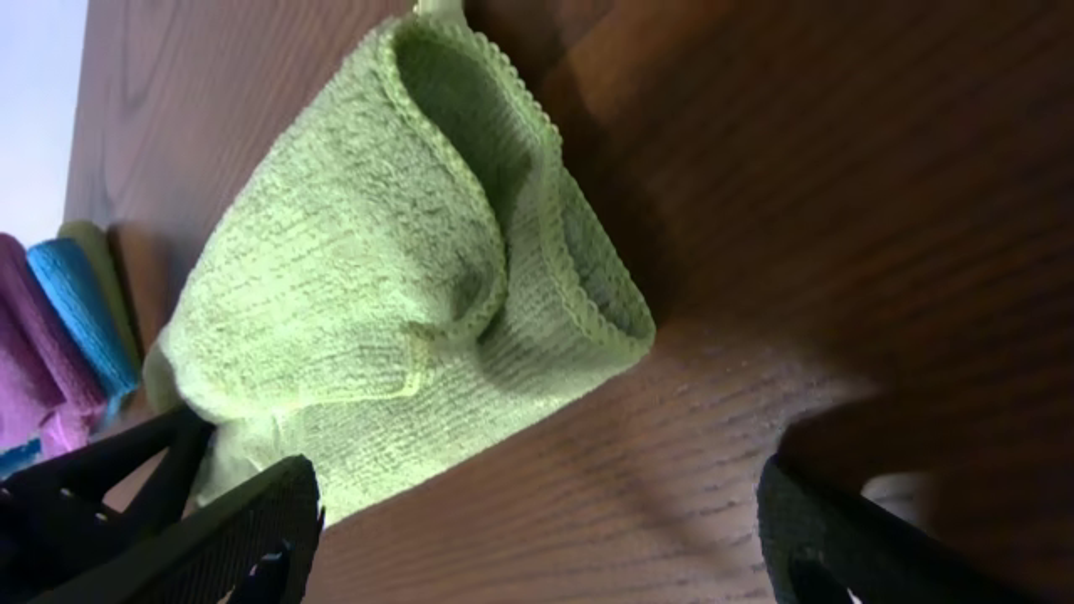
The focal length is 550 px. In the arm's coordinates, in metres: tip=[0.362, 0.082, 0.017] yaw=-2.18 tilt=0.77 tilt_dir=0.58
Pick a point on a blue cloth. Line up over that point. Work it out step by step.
Blue cloth: at (57, 260)
Where the gripper would land: (627, 445)
Error right in the picture: about -0.439 m
Error up in the picture: about 0.014 m
Picture right, in the arm's axes = (cos(yaw), sin(yaw)) = (cos(-2.18), sin(-2.18)) = (-0.572, -0.820)
Picture up, in the arm's axes = (-sin(yaw), cos(yaw)) = (0.820, -0.572)
Move = error right * picture right + error up * picture up = -0.439 * (-0.572, -0.820) + 0.014 * (0.820, -0.572) = (0.263, 0.352) m
New position = tip + move = (0.362, 0.082) + (0.263, 0.352) = (0.625, 0.434) m
Length of the move = sqrt(0.263^2 + 0.352^2) = 0.439 m
Already lined up (within 0.02 m)? 0.439 >= 0.02, so no
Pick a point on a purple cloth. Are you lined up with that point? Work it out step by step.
Purple cloth: at (69, 418)
Where the gripper would land: (627, 445)
Error right in the picture: about -0.414 m
Error up in the picture: about -0.093 m (as if seen from straight overhead; perspective puts the point's pixel above the landing spot)
Picture right, in the arm's axes = (cos(yaw), sin(yaw)) = (cos(-2.18), sin(-2.18)) = (-0.572, -0.820)
Picture up, in the arm's axes = (-sin(yaw), cos(yaw)) = (0.820, -0.572)
Move = error right * picture right + error up * picture up = -0.414 * (-0.572, -0.820) + (-0.093) * (0.820, -0.572) = (0.161, 0.393) m
New position = tip + move = (0.362, 0.082) + (0.161, 0.393) = (0.523, 0.475) m
Length of the move = sqrt(0.161^2 + 0.393^2) = 0.425 m
Lined up (within 0.02 m)? 0.425 >= 0.02, so no
